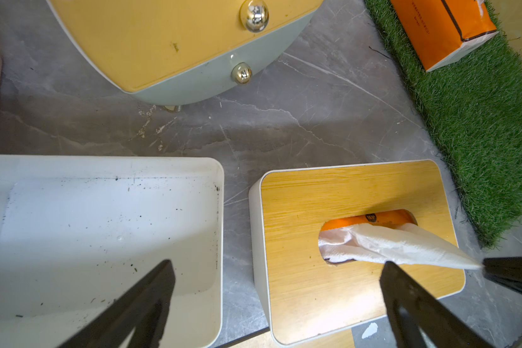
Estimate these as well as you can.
Operator: How far to the left or right of where the gripper is pointing is the empty white box at (100, 231)? A rough figure will do. Write numbers in words.
Robot: Left: eighteen centimetres.
Operator: How far forward, along the gripper's axis, is the empty white box at (100, 231) from the tips of the jaws? A rough figure will do. Write numbers in words.
Robot: Ten centimetres.
